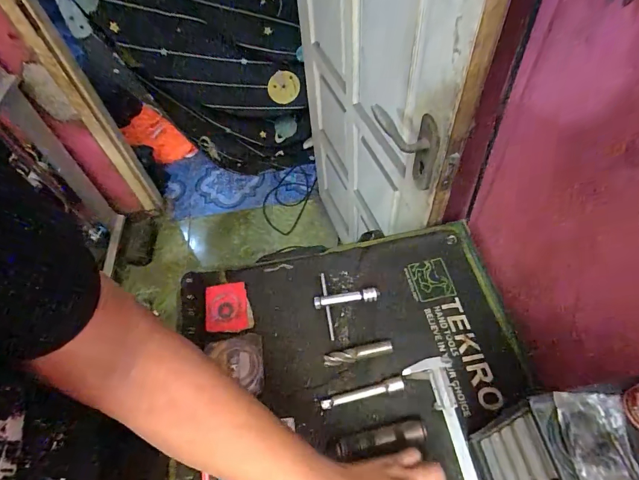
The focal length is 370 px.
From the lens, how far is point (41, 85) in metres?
1.187

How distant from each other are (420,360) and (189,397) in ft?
1.135

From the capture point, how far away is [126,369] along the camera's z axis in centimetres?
30.9

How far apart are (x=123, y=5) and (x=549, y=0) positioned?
1.225 meters

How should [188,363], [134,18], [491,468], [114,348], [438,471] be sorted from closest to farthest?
[114,348]
[188,363]
[438,471]
[491,468]
[134,18]

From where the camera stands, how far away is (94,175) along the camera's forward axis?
1.475m

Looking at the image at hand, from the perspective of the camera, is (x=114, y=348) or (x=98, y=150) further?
(x=98, y=150)

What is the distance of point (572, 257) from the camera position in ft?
1.856

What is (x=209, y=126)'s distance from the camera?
1.703 m

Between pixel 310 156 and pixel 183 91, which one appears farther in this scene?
pixel 310 156

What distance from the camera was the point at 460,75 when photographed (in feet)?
1.602

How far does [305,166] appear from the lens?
179.8 cm

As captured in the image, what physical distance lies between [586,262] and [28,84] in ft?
5.117

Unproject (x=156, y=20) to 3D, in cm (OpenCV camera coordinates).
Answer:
(-55.0, -74.1, 125.8)

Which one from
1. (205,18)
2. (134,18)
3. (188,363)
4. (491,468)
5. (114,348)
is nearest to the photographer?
(114,348)

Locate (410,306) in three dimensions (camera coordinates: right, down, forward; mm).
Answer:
(149, 109, 613)

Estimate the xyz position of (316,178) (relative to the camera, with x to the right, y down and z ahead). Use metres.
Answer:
(-0.016, -0.291, 1.777)

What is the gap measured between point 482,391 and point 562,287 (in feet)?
0.688

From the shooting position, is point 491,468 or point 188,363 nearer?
point 188,363

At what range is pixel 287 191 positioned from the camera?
5.885 feet

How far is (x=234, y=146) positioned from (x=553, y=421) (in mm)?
1754

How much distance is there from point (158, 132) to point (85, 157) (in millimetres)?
738

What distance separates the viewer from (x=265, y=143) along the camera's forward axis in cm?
179.9
